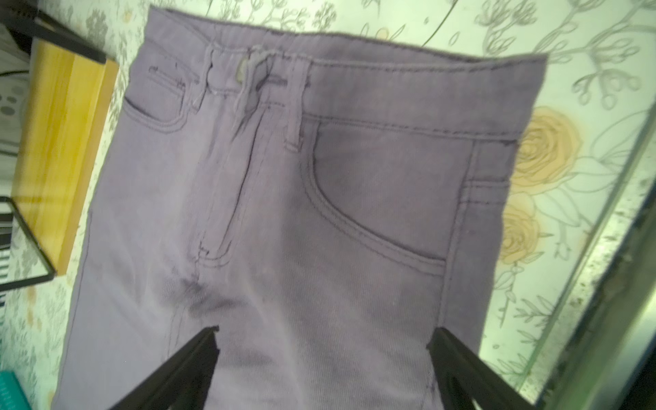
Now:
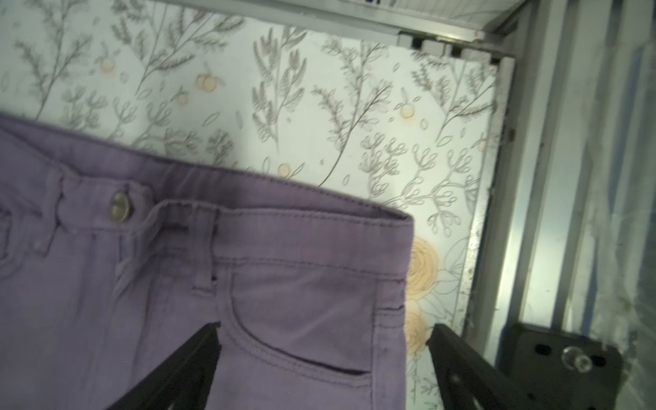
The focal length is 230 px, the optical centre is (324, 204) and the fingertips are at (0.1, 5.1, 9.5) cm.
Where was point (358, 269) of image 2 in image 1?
[452, 129]
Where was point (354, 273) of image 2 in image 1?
[445, 136]
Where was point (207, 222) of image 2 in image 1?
[302, 72]
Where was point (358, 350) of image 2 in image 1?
[435, 229]
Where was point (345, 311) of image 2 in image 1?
[428, 182]
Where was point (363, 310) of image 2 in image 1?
[450, 181]
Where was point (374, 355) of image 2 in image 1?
[454, 239]
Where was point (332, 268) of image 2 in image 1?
[419, 131]
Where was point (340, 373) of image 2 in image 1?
[408, 253]
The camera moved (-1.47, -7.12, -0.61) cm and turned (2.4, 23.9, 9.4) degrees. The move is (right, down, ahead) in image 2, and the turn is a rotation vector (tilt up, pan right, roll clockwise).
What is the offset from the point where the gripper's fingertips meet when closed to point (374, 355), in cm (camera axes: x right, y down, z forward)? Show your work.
Same point in image 1: (454, 239)
Lens distortion: small
Without the rotation = (454, 239) rotated by (-2.4, -23.9, -9.4) degrees = (351, 232)
Parallax in y = 232 - 355 = -123 px
Pixels from centre = 232 - 204 = 28 px
Depth = (focal length * move down - pixels from centre * move ahead) / parallax = (230 * (-7.12) - 28 * (-0.61)) / (-123) = (-1637.6 - (-17.08)) / (-123) = -1620.52 / (-123) = 13.2 cm
Right of the camera ≈ 2.8 cm
Down from the camera ≈ 8.1 cm
From the fingertips = (right, down, depth) - fingertips = (2.8, 8.1, 13.2) - (0.1, 5.1, 9.5) = (2.7, 3.0, 3.7) cm
Is that point where the fingertips would close? no
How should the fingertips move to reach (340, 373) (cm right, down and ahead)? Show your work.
Same point in image 1: (408, 253)
Lens distortion: small
Without the rotation = (408, 253) rotated by (-2.4, -23.9, -9.4) degrees = (316, 254)
Parallax in y = 254 - 373 = -119 px
Pixels from centre = 254 - 204 = 50 px
Depth = (focal length * move down - pixels from centre * move ahead) / parallax = (230 * (-7.12) - 50 * (-0.61)) / (-119) = (-1637.6 - (-30.5)) / (-119) = -1607.1 / (-119) = 13.5 cm
Right of the camera ≈ 0.9 cm
Down from the camera ≈ 9.3 cm
From the fingertips = (right, down, depth) - fingertips = (0.9, 9.3, 13.5) - (0.1, 5.1, 9.5) = (0.8, 4.2, 4.0) cm
Is that point where the fingertips would close? no
